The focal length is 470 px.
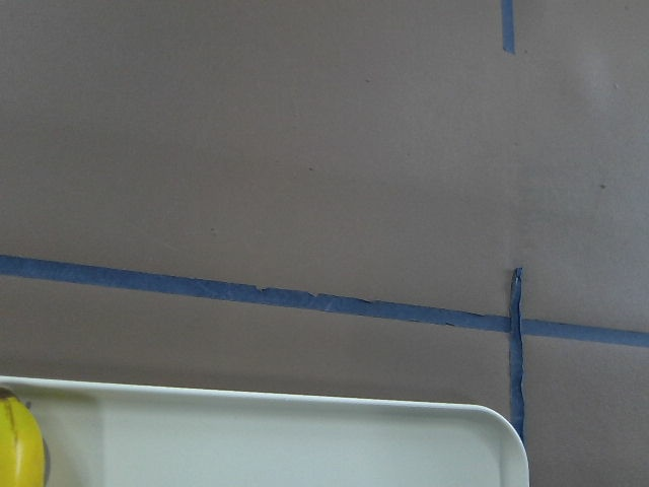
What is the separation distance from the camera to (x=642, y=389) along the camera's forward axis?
1.049ft

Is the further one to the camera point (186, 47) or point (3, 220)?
point (186, 47)

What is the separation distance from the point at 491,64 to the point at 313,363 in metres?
0.25

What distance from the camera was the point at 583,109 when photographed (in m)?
0.36

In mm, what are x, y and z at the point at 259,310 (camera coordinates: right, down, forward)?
(-37, 36, 265)

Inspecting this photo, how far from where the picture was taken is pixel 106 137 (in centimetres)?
26.6

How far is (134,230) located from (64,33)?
125 mm

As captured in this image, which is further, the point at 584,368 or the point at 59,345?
the point at 584,368

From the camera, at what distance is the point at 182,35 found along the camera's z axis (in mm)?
292

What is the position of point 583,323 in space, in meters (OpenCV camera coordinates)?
(0.175, 0.052, 0.319)

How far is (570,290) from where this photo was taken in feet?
1.06

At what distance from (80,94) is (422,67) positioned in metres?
0.22

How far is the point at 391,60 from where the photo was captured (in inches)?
12.91

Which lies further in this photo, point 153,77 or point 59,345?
point 153,77

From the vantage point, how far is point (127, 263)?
0.830 ft

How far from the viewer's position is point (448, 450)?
27.2 centimetres

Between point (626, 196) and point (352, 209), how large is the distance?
0.22 metres

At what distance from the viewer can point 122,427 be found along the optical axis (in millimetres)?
233

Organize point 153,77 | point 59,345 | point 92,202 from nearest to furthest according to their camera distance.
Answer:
point 59,345 → point 92,202 → point 153,77

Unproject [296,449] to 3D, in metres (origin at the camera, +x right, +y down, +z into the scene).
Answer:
(-0.015, 0.109, 0.251)

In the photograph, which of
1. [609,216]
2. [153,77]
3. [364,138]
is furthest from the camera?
[609,216]

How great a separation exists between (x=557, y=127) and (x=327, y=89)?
0.585 feet

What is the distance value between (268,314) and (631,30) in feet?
1.28
